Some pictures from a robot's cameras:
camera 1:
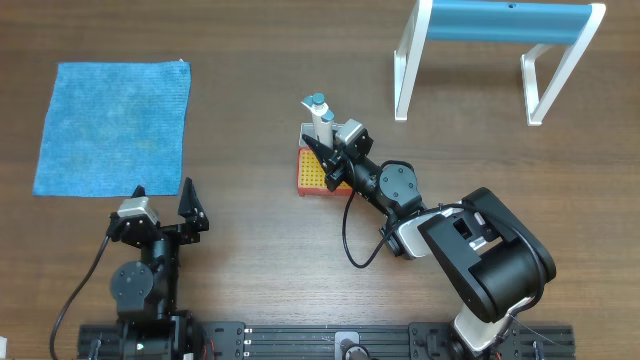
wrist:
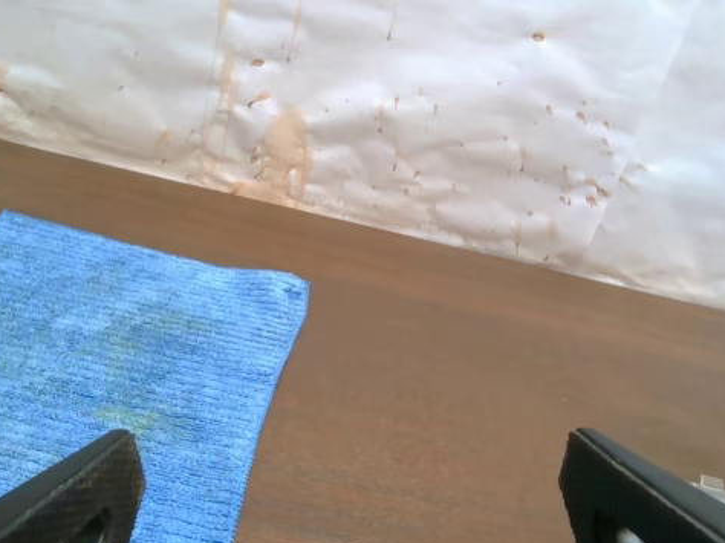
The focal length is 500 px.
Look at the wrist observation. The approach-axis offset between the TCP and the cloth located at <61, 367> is 0.175 m.
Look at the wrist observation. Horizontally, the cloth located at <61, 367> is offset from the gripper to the left.
